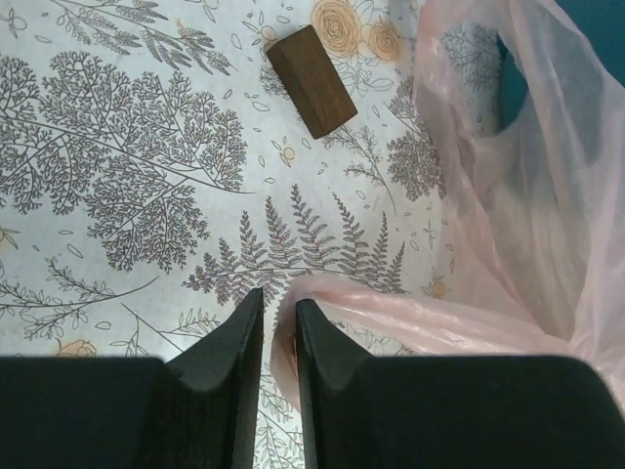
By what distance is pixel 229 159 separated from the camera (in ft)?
0.770

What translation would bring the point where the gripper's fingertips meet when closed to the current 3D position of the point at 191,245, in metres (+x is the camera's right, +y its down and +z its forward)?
(-0.054, -0.014, 0.075)

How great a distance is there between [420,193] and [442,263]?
5.6 cm

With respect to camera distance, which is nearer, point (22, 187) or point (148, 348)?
point (22, 187)

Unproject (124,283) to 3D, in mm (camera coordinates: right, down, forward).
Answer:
(-94, 25, 204)

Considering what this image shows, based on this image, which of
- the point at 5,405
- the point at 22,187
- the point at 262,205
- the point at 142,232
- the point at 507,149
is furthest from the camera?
the point at 507,149

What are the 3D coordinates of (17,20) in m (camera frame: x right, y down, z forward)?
(-0.135, -0.098, 0.182)

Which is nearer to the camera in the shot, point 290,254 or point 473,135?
point 290,254

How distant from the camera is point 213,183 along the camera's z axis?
0.754ft

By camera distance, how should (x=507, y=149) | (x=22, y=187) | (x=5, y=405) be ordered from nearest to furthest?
(x=5, y=405)
(x=22, y=187)
(x=507, y=149)

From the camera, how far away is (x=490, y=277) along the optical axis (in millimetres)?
331

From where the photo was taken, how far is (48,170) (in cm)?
18.8

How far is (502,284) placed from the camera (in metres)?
0.327

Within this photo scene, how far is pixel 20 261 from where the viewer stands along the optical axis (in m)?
0.181

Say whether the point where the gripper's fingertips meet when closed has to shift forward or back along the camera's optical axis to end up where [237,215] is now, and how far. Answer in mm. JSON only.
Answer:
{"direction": "forward", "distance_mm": 88}

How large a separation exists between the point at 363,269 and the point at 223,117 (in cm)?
13.2

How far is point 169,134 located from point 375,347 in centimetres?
18.8

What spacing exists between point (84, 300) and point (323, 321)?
0.468 ft

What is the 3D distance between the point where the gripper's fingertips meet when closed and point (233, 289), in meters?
0.093

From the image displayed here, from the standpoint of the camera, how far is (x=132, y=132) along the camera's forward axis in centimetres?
20.8

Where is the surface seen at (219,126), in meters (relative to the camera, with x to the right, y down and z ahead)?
(-0.052, -0.060, 0.232)

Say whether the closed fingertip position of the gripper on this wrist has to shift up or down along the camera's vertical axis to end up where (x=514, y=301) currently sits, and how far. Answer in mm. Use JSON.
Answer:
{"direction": "down", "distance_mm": 29}

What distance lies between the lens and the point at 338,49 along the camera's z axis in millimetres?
275

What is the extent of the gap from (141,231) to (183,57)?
0.096 metres

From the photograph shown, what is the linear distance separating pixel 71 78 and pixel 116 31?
0.111 feet

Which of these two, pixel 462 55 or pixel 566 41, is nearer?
pixel 566 41

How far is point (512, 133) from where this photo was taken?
337mm
